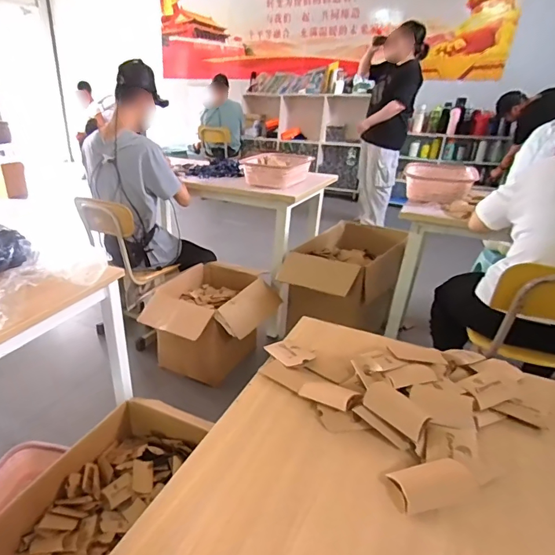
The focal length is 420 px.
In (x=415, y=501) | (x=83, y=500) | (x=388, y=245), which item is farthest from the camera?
(x=388, y=245)

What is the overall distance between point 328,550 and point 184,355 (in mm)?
1427

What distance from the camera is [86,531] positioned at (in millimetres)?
880

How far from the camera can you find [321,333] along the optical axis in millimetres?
847

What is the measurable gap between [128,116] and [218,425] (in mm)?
1721

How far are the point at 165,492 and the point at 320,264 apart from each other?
59.93 inches

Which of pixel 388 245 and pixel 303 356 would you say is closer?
pixel 303 356

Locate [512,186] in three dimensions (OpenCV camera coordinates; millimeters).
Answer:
(689, -263, 1439)

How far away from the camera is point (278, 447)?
1.795 ft

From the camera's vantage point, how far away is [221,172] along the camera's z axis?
7.447 ft

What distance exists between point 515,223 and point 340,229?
1.12 m

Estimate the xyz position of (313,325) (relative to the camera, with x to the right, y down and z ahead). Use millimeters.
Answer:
(66, 102, 867)

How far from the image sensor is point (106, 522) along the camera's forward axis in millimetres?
923

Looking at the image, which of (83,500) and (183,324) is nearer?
(83,500)

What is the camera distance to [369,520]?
1.544ft

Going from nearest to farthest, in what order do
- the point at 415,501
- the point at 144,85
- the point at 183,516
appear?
the point at 183,516, the point at 415,501, the point at 144,85

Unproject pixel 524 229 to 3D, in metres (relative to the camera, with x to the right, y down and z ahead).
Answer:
(0.688, -0.125, 1.360)

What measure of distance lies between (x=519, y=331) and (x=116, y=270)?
49.93 inches

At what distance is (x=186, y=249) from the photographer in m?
2.22

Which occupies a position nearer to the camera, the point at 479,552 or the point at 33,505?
the point at 479,552

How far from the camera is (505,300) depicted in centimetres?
128.5

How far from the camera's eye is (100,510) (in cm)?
94.2

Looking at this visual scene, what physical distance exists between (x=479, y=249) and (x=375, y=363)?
182.2 centimetres
